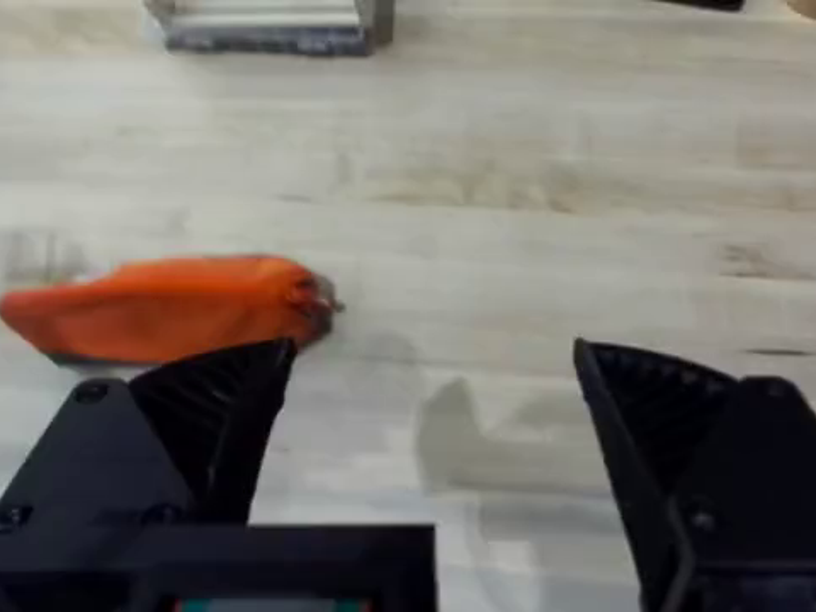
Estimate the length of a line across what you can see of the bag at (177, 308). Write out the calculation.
Actual size ≈ 24.0 cm
Endpoints: (14, 331), (332, 288)
Apparent size = √((332 - 14)² + (331 - 288)²) = 321 px
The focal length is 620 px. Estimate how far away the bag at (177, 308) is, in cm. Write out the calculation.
Distance from the camera = focal length · actual size / apparent size = 620 · 24.0 / 321 = 46.4 cm
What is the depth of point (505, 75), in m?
0.54
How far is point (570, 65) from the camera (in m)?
0.54
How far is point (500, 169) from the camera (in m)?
0.53
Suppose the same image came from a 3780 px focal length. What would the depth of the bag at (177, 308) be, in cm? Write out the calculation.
Distance from the camera = focal length · actual size / apparent size = 3780 · 24.0 / 321 = 282.6 cm
